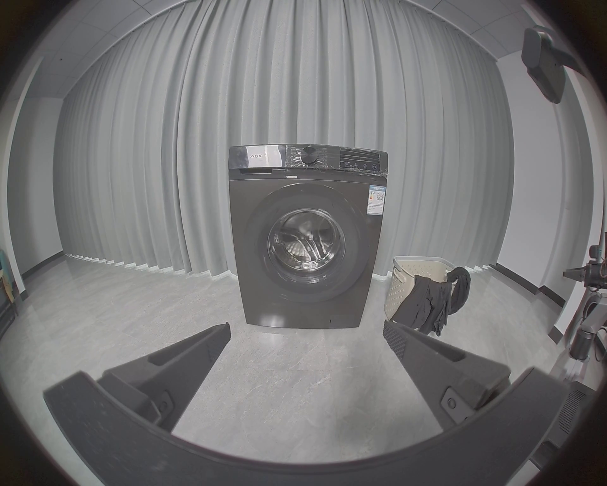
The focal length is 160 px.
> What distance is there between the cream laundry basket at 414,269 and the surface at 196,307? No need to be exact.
136 centimeters
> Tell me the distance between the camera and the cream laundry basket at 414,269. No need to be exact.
87 centimeters
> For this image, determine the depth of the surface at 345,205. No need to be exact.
55 centimeters
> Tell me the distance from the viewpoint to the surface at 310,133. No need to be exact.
95 centimeters
